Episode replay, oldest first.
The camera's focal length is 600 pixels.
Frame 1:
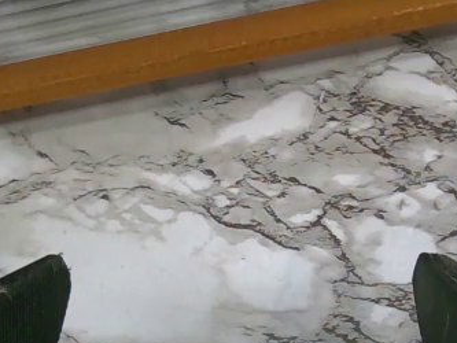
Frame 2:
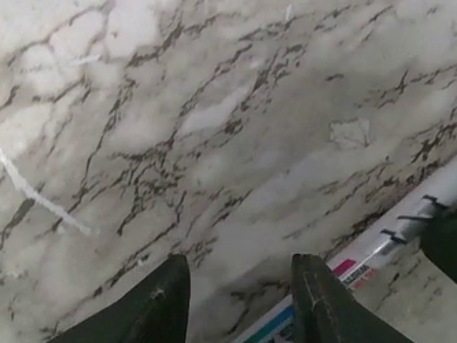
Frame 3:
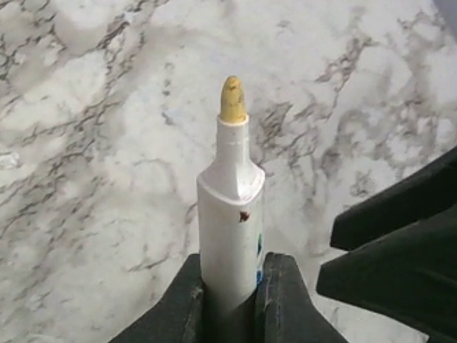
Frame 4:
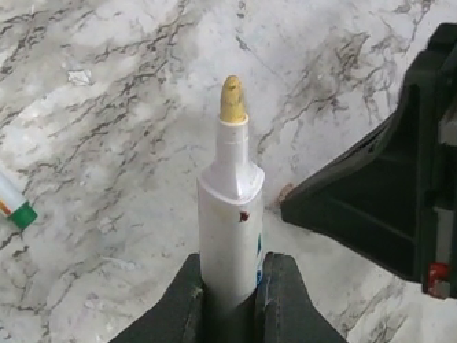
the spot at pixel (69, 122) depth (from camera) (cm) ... 27
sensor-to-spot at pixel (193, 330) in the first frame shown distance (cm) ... 19
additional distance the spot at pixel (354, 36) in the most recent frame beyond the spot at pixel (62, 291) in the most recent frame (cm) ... 14
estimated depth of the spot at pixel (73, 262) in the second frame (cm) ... 15
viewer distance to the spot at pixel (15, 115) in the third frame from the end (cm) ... 14
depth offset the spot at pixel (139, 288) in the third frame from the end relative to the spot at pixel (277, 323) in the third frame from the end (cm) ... -4
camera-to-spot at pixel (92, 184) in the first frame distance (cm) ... 23
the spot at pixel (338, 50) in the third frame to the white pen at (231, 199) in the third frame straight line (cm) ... 41
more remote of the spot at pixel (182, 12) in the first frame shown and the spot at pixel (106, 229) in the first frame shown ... spot at pixel (182, 12) in the first frame shown
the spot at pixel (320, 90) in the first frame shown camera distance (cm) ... 23
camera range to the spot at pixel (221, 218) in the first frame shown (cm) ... 21
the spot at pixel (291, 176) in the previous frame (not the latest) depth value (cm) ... 41
